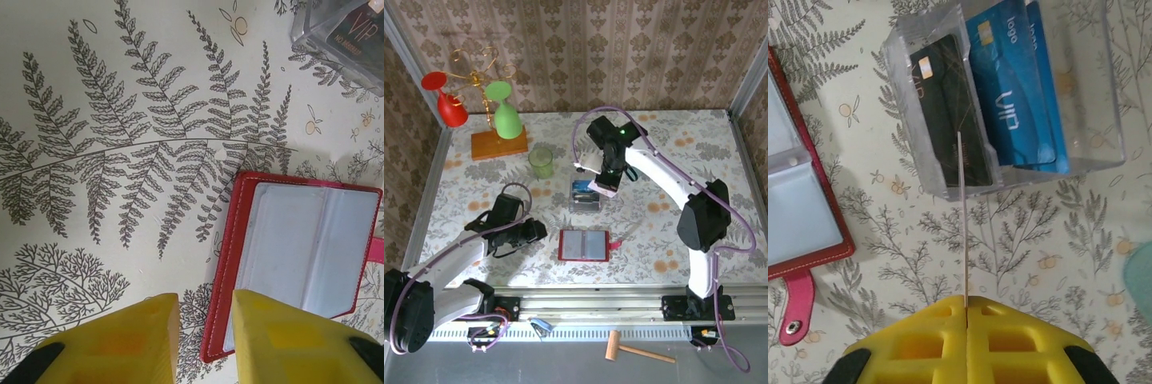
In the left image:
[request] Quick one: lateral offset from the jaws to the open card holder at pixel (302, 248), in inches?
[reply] Right: 2.3 inches.
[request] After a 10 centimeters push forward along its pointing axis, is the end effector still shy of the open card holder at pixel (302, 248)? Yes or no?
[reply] No.
